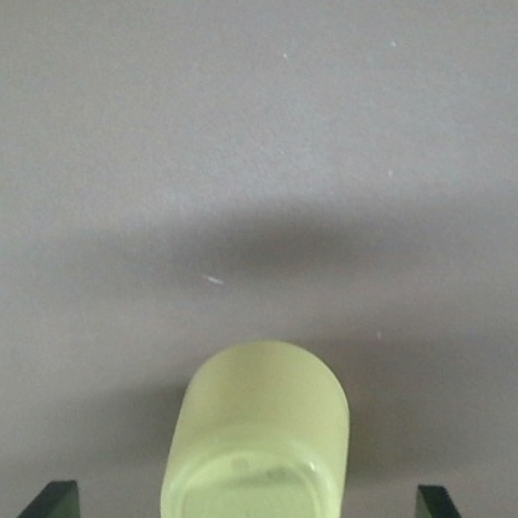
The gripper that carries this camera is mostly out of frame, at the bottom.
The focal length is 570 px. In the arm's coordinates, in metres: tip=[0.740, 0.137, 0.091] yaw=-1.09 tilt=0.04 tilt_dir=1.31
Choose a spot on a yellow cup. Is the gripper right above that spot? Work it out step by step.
Yellow cup: at (256, 468)
Going straight down, the gripper lands at: (255, 487)
Offset right in the image ≈ 0.001 m
Offset up in the image ≈ 0.005 m
Image right, in the arm's axes = (cos(yaw), sin(yaw)) = (cos(-1.09), sin(-1.09)) = (0.462, -0.887)
Image up, in the arm's axes = (-sin(yaw), cos(yaw)) = (0.887, 0.462)
Move = offset right * image right + offset up * image up = 0.001 * (0.462, -0.887) + 0.005 * (0.887, 0.462) = (0.005, 0.001) m
New position = tip + move = (0.740, 0.137) + (0.005, 0.001) = (0.745, 0.138) m
Distance to move = sqrt(0.005^2 + 0.001^2) = 0.005 m
Lined up (within 0.02 m)? 0.005 < 0.02, so yes
